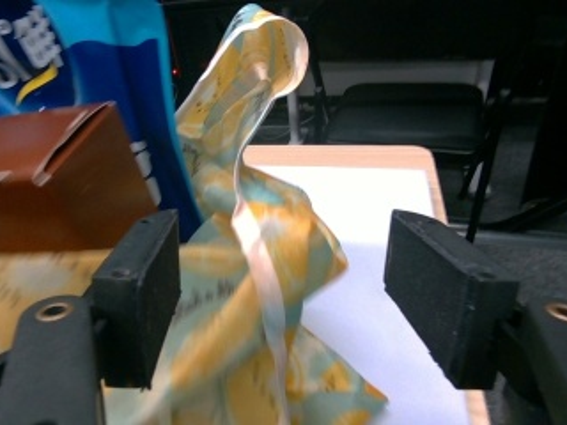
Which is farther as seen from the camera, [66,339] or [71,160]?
[71,160]

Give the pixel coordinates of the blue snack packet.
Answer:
(52,80)

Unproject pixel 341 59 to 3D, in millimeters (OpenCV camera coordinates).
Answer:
(136, -369, 941)

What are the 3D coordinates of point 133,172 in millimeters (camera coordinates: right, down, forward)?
(-66, -18, 164)

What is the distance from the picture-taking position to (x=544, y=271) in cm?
116.5

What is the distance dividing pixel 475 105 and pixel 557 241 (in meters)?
0.530

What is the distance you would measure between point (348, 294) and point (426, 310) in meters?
0.219

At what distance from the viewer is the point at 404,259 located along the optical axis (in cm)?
9.4

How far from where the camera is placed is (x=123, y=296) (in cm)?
6.6

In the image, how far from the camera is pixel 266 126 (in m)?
2.032

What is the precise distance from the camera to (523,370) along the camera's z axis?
0.066 m

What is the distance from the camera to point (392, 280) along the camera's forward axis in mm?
101

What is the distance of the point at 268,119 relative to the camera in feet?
6.853

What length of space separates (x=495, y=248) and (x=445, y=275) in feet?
4.344

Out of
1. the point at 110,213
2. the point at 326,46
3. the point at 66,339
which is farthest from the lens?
the point at 326,46

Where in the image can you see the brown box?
(25, 181)

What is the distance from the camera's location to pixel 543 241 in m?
1.254

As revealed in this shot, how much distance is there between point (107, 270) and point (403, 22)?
88.0cm

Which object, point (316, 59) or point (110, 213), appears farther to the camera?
point (316, 59)
